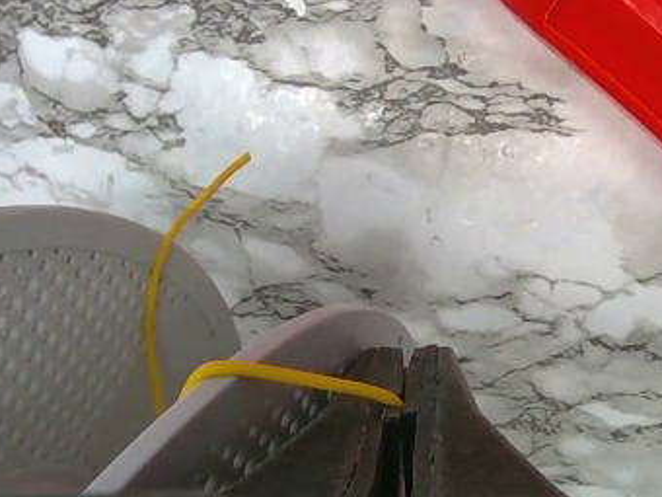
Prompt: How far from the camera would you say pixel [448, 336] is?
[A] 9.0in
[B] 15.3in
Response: A

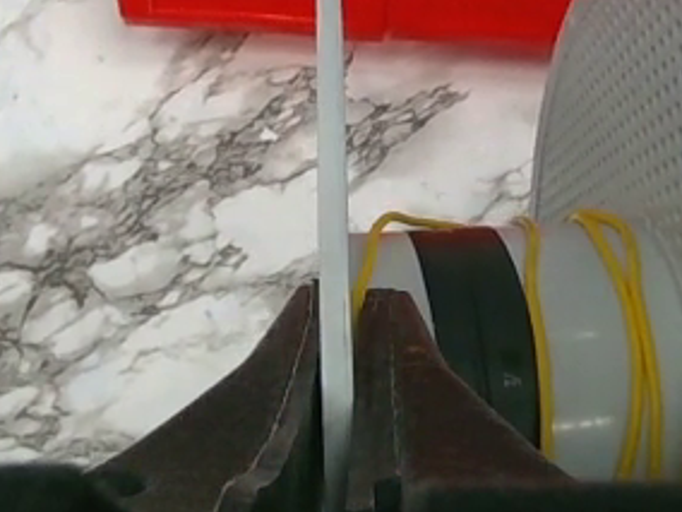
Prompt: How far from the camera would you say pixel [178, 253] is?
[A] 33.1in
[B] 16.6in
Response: B

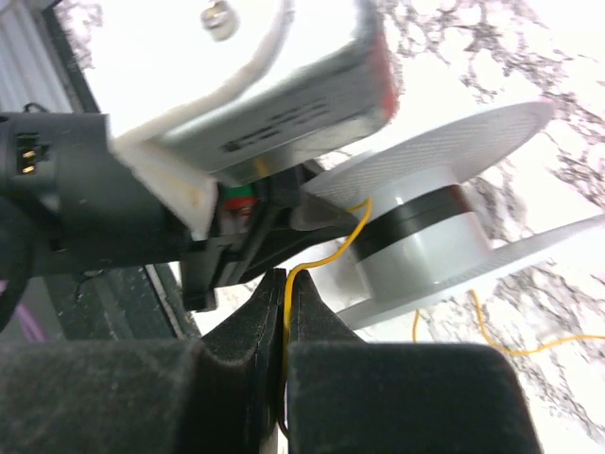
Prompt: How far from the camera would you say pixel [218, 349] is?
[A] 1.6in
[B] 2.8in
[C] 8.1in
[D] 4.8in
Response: B

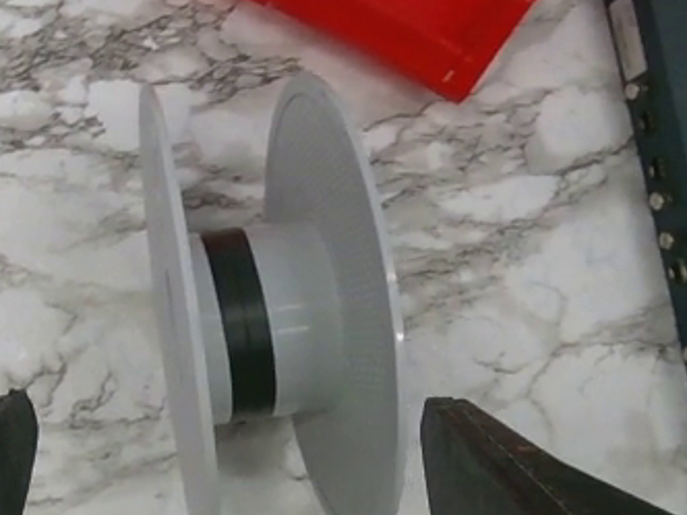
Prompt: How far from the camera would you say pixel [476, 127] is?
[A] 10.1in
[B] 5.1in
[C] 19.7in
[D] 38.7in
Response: C

